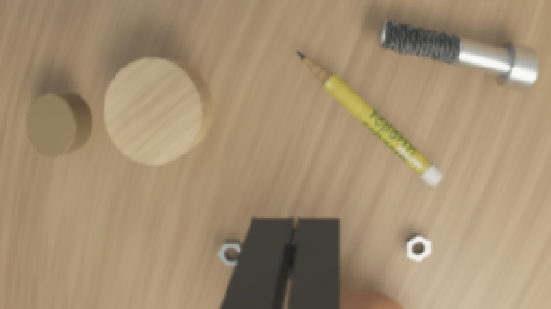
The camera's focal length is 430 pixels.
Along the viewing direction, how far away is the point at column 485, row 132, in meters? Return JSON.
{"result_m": 0.218}
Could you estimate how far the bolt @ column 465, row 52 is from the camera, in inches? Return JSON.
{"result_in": 7.6}
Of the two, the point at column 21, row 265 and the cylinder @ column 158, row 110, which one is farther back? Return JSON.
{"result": "point at column 21, row 265"}
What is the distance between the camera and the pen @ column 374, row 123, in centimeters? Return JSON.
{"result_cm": 21.2}
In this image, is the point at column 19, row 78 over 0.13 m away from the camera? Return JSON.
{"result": true}
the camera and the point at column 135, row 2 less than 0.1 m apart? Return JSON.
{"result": false}
